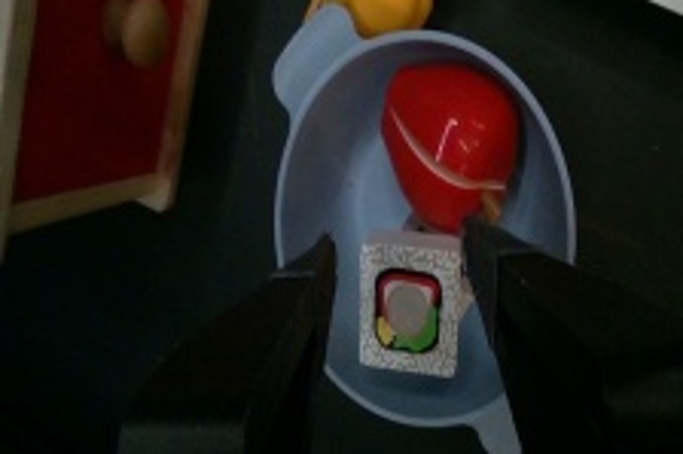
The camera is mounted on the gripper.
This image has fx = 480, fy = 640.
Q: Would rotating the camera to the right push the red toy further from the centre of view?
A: no
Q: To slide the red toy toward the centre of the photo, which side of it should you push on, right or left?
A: right
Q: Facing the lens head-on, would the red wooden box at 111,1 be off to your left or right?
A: right
